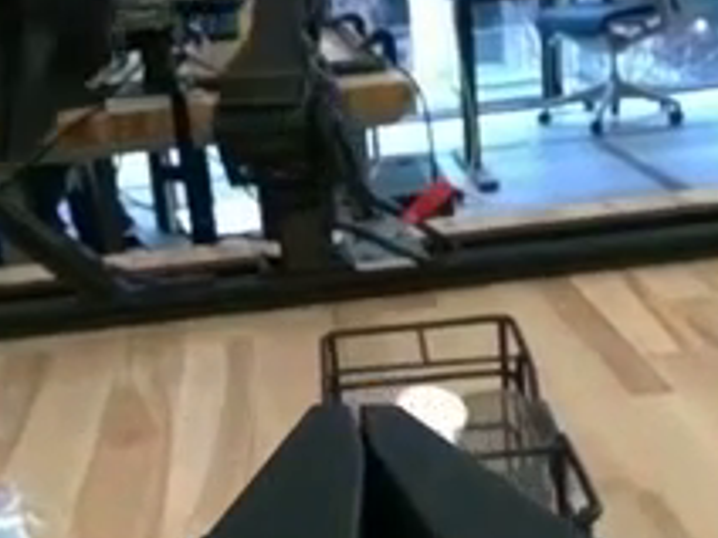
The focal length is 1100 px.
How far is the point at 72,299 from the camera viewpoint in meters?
0.757

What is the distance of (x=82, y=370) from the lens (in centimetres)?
68.2

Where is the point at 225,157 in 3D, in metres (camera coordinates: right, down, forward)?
(-0.094, -0.077, 0.756)

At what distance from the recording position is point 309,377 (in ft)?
2.124

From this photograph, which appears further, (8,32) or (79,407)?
(79,407)

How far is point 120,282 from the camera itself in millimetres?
758

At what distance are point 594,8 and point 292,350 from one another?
416.5 cm

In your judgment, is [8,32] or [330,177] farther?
[330,177]

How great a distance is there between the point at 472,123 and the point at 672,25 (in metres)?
0.965

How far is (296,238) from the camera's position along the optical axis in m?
0.763

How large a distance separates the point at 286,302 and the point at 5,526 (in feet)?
1.023

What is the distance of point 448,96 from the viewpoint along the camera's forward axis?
472.8cm

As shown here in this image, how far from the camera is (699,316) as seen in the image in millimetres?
682

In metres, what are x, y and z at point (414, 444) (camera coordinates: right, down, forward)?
(0.005, 0.015, 0.095)

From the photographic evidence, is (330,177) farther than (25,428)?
Yes

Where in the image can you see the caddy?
(452,407)

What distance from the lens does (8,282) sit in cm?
81.6

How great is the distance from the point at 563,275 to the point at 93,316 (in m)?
0.326
